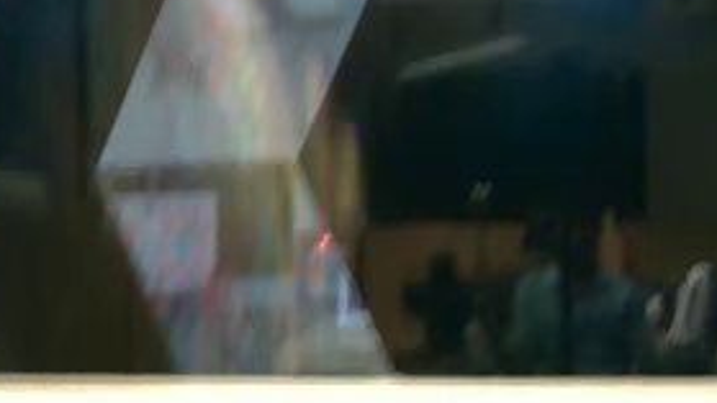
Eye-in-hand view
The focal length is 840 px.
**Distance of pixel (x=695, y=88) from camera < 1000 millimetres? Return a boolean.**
true

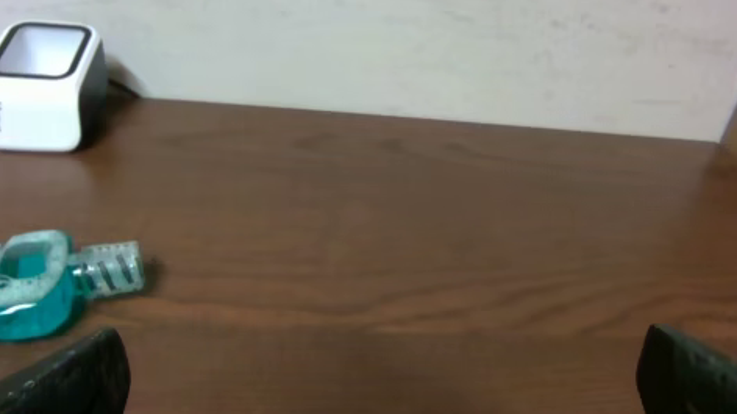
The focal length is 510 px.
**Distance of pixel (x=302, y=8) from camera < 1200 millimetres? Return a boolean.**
true

